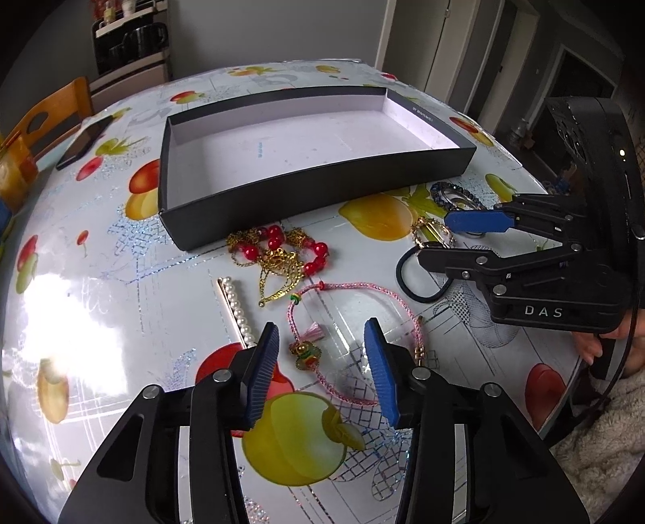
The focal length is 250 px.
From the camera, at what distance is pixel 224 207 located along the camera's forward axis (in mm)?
139

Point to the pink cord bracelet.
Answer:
(387,294)

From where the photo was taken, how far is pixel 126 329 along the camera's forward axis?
0.388 ft

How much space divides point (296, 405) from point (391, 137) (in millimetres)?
286

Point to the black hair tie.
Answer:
(407,278)

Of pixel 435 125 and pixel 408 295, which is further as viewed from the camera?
pixel 435 125

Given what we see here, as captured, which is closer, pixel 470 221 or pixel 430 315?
pixel 430 315

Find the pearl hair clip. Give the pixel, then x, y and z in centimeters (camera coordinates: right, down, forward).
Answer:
(236, 310), at (-4.9, 2.5, 13.2)

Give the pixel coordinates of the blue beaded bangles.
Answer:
(452, 194)

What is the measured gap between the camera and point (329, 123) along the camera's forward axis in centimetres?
26.3

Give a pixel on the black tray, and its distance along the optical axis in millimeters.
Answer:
(306,198), 168 millimeters

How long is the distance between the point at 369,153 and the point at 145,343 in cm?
25.3

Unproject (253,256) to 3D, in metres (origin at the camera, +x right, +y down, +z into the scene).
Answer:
(-0.044, -0.007, 0.152)

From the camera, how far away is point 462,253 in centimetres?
13.2

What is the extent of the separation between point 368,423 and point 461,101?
2713 mm

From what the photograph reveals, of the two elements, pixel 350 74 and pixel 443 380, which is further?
pixel 350 74

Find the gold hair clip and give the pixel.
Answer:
[427,234]

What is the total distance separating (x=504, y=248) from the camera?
0.615 feet

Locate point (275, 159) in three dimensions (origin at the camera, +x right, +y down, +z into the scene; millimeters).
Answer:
(-44, -99, 211)

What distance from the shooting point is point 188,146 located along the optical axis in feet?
0.723

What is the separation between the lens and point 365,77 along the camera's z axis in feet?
1.424

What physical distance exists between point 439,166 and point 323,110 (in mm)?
168

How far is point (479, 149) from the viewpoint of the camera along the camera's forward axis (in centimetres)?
29.8
